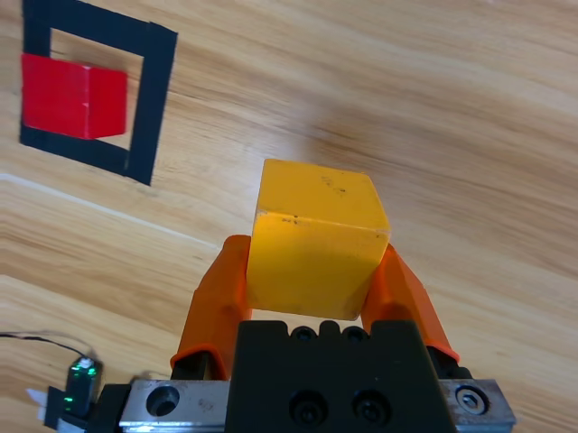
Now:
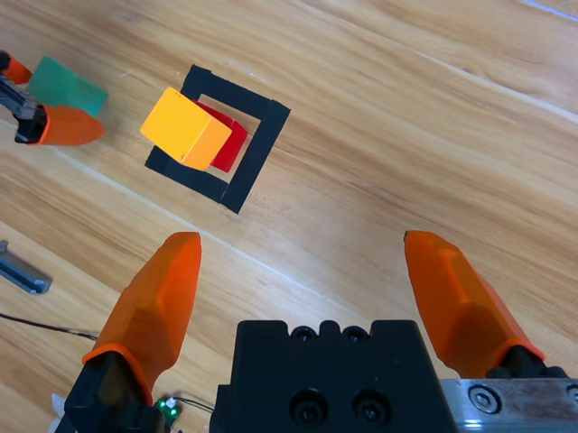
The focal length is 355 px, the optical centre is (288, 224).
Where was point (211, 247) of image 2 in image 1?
[132, 229]
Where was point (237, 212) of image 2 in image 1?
[148, 184]
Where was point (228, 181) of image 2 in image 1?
[126, 148]
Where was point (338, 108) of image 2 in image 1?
[241, 20]
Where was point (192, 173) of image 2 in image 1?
[81, 144]
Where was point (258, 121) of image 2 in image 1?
[140, 58]
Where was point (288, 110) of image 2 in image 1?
[174, 34]
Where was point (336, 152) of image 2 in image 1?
[251, 87]
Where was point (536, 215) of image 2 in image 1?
[519, 132]
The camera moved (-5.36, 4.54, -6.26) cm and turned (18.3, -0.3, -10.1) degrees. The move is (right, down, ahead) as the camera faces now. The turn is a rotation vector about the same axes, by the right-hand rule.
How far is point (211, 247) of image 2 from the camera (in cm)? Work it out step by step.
Match in image 1: (132, 229)
Lens distortion: small
Without the rotation = (132, 229) rotated by (-18.3, 0.3, 10.1) degrees = (119, 317)
Disparity in x = 119 − 211 = -92 px
Pixels from centre = 119 − 288 = -169 px
Depth = (focal length × move right − pixels from centre × move ahead) ÷ disparity = (355 × (-5.36) − (-169) × (-6.26)) ÷ (-92) = (-1902.8 − 1057.94) ÷ (-92) = -2960.74 ÷ (-92) = 32.2 cm
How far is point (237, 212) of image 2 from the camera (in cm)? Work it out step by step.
Match in image 1: (148, 184)
Lens distortion: small
Without the rotation = (148, 184) rotated by (-18.3, 0.3, 10.1) degrees = (149, 274)
Disparity in x = 149 − 237 = -88 px
Pixels from centre = 149 − 288 = -139 px
Depth = (focal length × move right − pixels from centre × move ahead) ÷ disparity = (355 × (-5.36) − (-139) × (-6.26)) ÷ (-88) = (-1902.8 − 870.14) ÷ (-88) = -2772.94 ÷ (-88) = 31.5 cm
